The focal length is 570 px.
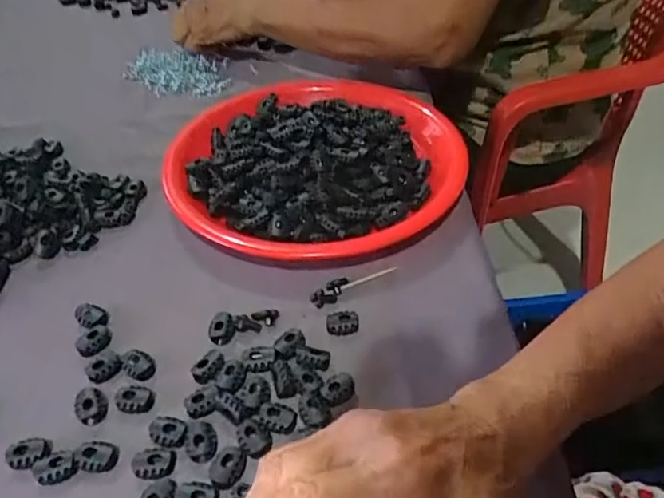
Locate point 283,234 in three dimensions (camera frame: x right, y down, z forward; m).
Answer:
(-0.037, -0.011, 0.435)

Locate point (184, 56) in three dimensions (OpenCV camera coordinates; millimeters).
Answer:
(-172, -225, 670)

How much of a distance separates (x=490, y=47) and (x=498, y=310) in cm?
37.9

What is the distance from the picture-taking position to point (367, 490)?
21.1 centimetres

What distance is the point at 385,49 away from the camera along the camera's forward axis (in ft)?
1.944

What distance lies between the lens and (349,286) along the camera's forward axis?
418 mm

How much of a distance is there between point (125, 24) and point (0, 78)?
0.186 meters

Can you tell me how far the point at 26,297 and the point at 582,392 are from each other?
38.0 centimetres

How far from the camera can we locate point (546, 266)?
1.109m

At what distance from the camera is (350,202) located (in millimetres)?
462

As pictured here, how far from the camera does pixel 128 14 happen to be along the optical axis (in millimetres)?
796

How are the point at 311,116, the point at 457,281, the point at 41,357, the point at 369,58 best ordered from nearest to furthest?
the point at 41,357 → the point at 457,281 → the point at 311,116 → the point at 369,58

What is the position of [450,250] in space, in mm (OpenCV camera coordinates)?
(92, 1, 446)

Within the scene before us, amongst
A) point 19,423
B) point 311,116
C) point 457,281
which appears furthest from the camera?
point 311,116

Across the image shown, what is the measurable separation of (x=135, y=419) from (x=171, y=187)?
197mm

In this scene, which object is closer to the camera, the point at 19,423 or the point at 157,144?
the point at 19,423

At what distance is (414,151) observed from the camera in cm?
51.6

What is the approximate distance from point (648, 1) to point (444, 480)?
0.730 meters

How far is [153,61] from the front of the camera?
0.659 m

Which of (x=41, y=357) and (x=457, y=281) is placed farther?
(x=457, y=281)

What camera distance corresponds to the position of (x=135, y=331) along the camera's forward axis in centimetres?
39.6

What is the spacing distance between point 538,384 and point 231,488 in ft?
0.559
